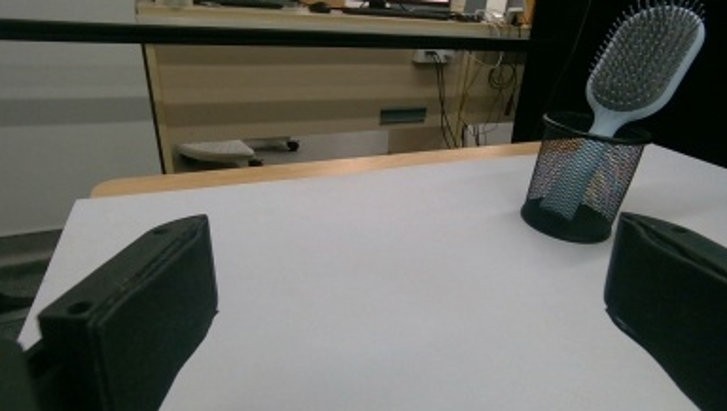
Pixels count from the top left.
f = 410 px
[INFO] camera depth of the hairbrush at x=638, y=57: 14.4 in
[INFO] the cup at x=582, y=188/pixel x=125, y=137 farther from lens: pixel x=125, y=137
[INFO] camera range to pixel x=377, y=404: 8.1 in
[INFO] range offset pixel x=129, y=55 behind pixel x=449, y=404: 38.6 in
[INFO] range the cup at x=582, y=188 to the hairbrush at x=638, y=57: 5.3 in
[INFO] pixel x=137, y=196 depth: 15.4 in
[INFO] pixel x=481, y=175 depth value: 19.7 in
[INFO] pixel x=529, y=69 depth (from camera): 60.9 in
